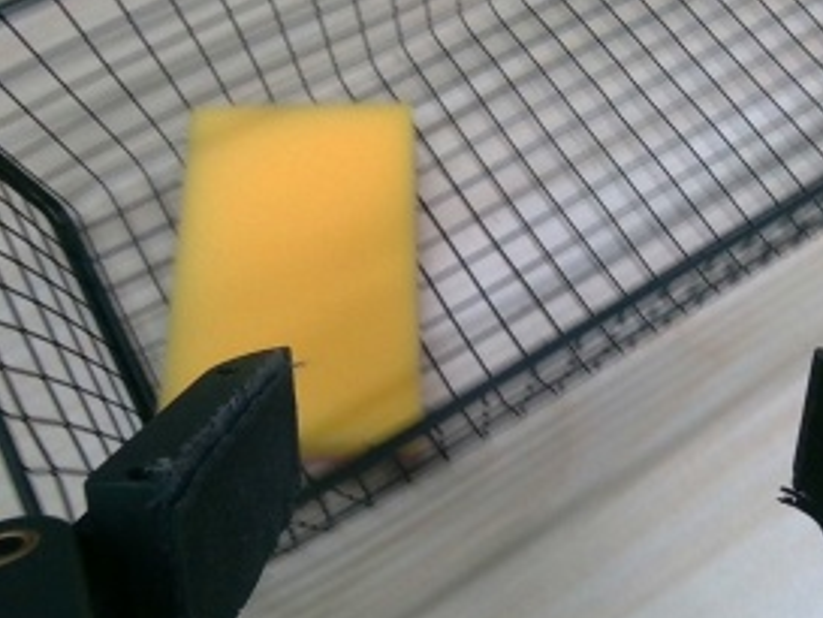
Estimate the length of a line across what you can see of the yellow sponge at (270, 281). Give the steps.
Real size: about 6.9 cm
Edges: (173, 281), (417, 281)
Size in the image = 417 - 173 = 244 px
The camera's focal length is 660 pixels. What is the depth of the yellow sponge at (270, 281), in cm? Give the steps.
Depth = focal length * real size / size in the image = 660 * 6.9 / 244 = 18.7 cm
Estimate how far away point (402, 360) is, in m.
0.177
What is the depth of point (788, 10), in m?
0.254
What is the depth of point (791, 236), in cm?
22.4
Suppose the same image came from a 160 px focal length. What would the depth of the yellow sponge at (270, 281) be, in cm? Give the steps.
Depth = focal length * real size / size in the image = 160 * 6.9 / 244 = 4.5 cm
